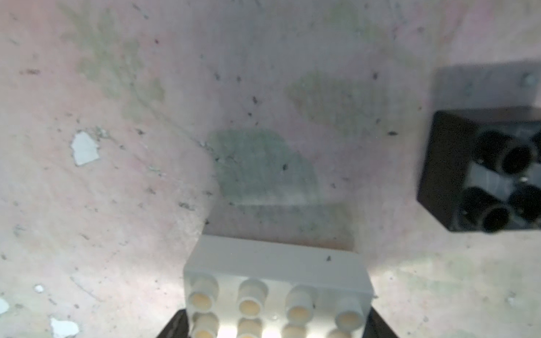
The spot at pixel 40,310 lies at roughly 4.5 inches from the camera.
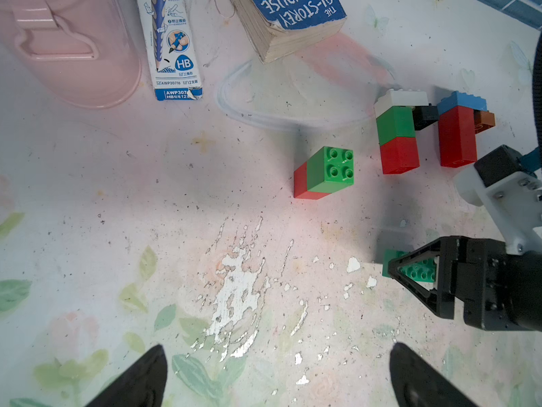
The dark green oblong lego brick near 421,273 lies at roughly 9.6 inches from the camera.
